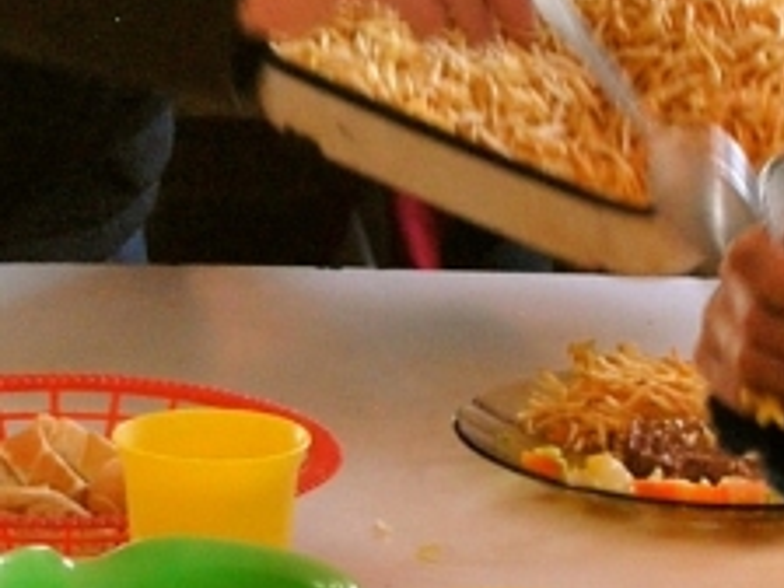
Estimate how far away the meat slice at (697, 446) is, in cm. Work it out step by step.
Edge pixels: (619, 458), (755, 467)
Real size: about 6.3 cm
Apparent size = sqrt((755 - 619)^2 + (467 - 458)^2) = 136 px
Focal length: about 5310 px
Depth = focal length * real size / apparent size = 5310 * 6.3 / 136 = 246.0 cm
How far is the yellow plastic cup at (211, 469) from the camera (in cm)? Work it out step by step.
Edge pixels: (113, 444), (310, 444)
Real size: about 8.0 cm
Apparent size = 310 - 113 = 197 px
Depth = focal length * real size / apparent size = 5310 * 8.0 / 197 = 215.6 cm
